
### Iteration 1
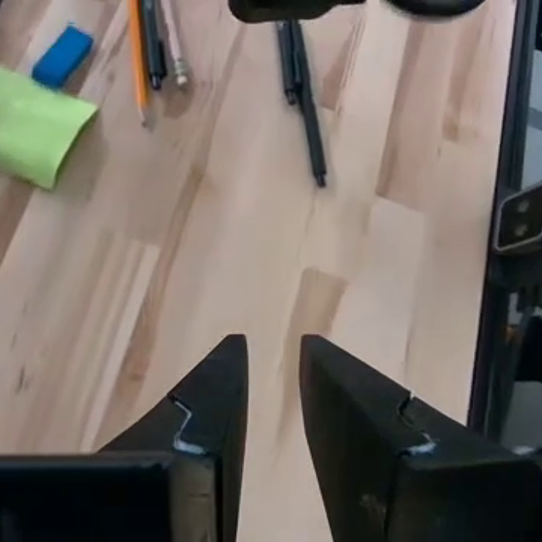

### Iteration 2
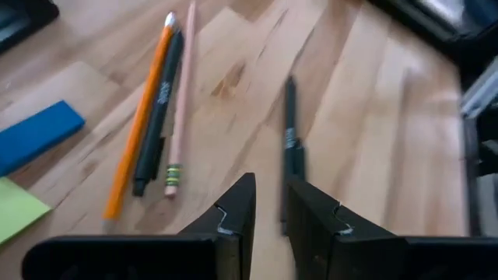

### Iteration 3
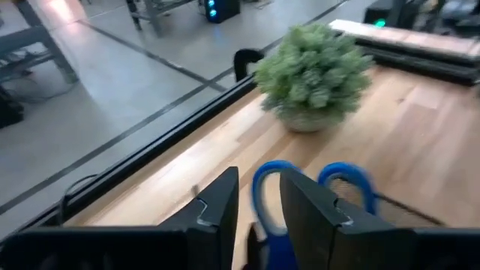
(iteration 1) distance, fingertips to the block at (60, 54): 0.31 meters
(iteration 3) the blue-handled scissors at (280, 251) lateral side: right
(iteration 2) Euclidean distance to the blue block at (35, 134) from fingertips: 0.14 meters
